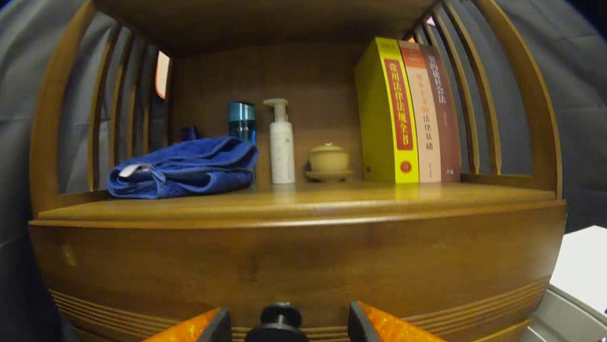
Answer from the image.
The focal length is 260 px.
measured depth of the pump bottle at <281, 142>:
0.48 metres
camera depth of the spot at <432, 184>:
0.31 metres
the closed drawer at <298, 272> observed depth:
0.16 metres
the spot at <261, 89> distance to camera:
0.58 metres
